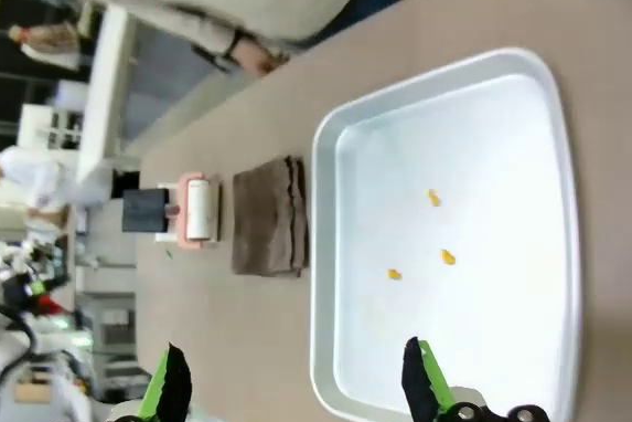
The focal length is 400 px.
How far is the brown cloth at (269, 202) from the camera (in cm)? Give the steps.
Real size ≈ 16.4 cm
Edges: (269, 275), (270, 161)
Size in pixels = √((270 - 269)² + (275 - 161)²) = 114 px
Distance from the camera = focal length × real size / size in pixels = 400 × 16.4 / 114 = 57.5 cm
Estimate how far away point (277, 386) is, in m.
0.56
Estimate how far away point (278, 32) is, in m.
0.61
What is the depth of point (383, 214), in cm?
43.1
